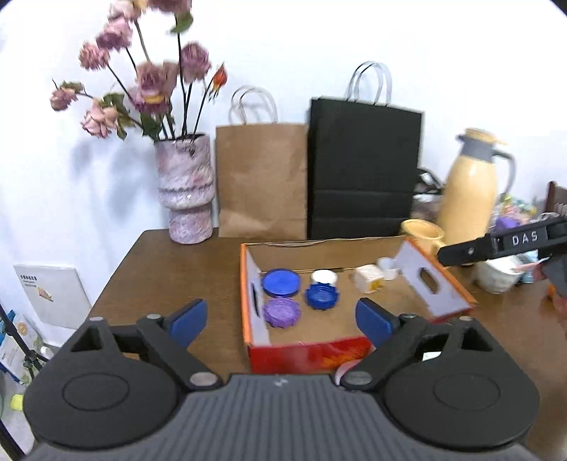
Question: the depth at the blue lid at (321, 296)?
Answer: about 41 cm

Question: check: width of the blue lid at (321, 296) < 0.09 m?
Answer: yep

